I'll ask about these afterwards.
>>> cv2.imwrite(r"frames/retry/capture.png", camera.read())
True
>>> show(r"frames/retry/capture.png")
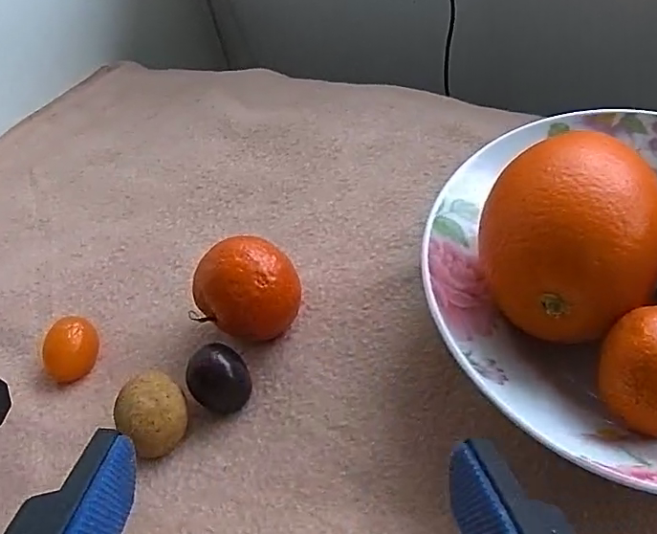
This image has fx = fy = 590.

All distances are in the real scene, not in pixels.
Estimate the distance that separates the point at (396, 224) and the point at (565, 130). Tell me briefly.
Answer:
roughly 87 millimeters
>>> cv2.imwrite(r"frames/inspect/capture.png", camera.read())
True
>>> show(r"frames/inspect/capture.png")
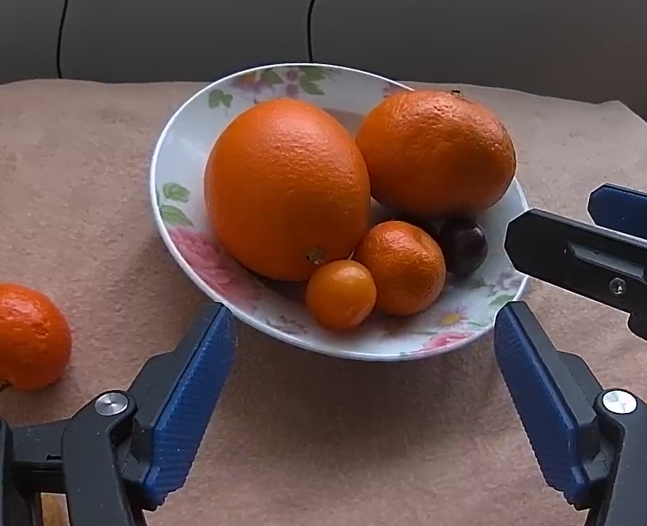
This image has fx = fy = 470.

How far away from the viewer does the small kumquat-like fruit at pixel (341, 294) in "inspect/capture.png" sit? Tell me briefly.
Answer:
It's about 153 millimeters away.
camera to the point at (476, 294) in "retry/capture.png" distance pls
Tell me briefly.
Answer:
The camera is 192 millimeters from the point at (476, 294) in "retry/capture.png".
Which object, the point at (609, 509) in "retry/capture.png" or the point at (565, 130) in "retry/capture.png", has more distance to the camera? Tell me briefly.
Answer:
Looks like the point at (565, 130) in "retry/capture.png".
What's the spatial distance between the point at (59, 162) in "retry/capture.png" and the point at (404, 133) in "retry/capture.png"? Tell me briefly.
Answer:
It comes to 231 millimeters.
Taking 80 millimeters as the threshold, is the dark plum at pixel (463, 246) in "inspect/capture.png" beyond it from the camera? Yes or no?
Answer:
Yes.
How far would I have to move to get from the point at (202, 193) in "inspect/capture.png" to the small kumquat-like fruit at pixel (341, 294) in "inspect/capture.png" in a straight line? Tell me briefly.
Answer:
Looks like 82 millimeters.
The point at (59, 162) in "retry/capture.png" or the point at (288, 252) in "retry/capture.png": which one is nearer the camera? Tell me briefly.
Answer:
The point at (288, 252) in "retry/capture.png" is nearer.
